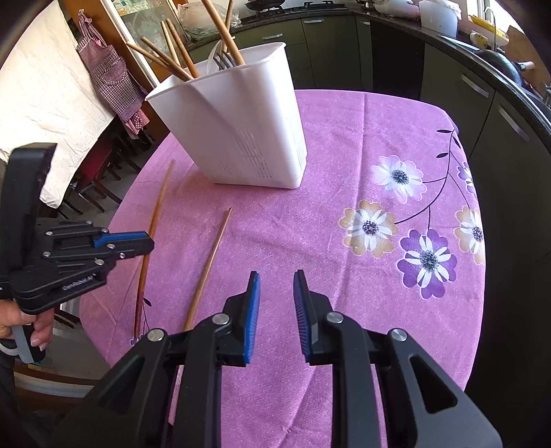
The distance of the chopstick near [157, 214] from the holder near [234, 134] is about 20 centimetres.
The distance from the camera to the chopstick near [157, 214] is 30 centimetres.
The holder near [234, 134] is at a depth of 19 centimetres.
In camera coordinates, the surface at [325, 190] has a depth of 24 centimetres.
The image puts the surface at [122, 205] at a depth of 34 centimetres.
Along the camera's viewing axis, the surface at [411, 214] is 20 centimetres out.
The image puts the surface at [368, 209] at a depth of 21 centimetres.
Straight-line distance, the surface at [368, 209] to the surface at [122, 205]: 43 centimetres.
